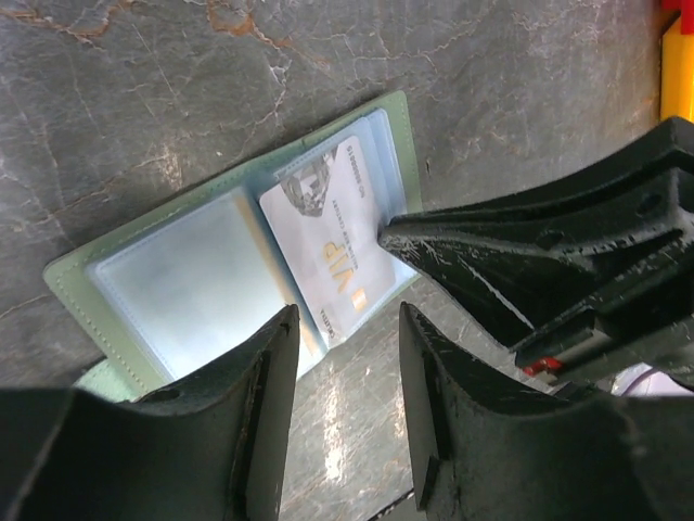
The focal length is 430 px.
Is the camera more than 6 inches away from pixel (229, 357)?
No

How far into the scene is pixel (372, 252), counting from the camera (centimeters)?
~20.8 centimeters

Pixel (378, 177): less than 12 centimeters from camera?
No

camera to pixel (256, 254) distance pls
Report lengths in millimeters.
~178 millimeters

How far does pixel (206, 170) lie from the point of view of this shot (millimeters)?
~157 millimeters

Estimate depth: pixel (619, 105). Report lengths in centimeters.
~35.2 centimeters

